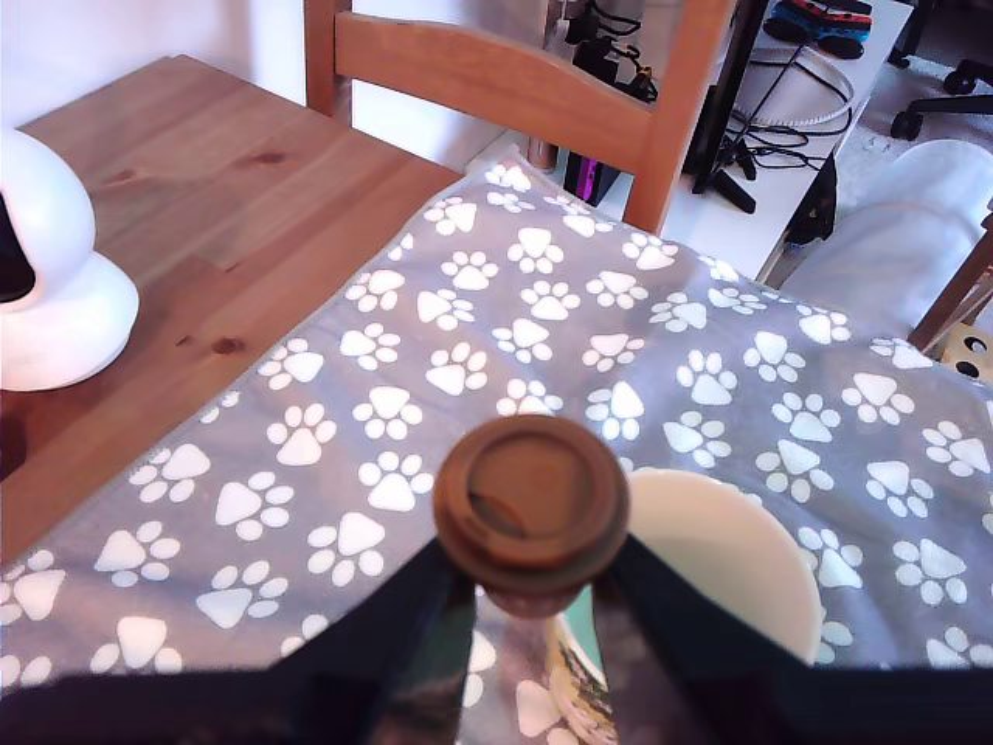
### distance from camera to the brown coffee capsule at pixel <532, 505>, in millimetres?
97 mm, roughly.

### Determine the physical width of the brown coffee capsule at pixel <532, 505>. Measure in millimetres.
It measures about 27 mm.

